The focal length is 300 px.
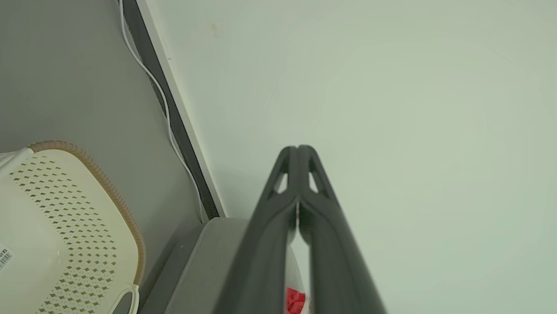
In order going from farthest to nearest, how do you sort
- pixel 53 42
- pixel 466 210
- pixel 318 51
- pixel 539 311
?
pixel 539 311 > pixel 466 210 > pixel 318 51 > pixel 53 42

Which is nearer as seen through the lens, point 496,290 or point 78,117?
point 78,117

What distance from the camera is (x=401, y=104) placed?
1.319 feet

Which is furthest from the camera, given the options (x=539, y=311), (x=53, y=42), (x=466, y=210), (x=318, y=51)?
(x=539, y=311)

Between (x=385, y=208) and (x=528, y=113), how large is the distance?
0.249 meters

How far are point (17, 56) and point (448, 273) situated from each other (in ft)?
2.333

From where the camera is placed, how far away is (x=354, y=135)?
1.473ft

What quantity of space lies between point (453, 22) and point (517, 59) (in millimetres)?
90

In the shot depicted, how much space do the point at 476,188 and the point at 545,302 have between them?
0.303 metres

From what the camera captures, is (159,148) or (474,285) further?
(474,285)

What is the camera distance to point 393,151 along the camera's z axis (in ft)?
1.460

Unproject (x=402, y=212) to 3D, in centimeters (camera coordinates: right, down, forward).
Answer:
(21.2, 9.5, 50.4)

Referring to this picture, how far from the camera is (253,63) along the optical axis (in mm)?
431

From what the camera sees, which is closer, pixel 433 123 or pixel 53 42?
pixel 53 42

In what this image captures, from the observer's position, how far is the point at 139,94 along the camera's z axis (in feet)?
1.432

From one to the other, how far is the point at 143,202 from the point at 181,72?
21.3 centimetres

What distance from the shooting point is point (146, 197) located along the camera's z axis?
461 millimetres

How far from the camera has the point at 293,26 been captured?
0.384 meters

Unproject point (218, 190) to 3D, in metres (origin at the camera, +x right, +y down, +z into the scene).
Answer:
(-0.121, 0.066, 0.607)

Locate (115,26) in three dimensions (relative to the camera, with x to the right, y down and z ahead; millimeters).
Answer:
(-220, -176, 389)

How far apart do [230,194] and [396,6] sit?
0.437 m

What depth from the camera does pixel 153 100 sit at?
0.464 m

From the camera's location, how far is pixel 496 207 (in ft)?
1.461
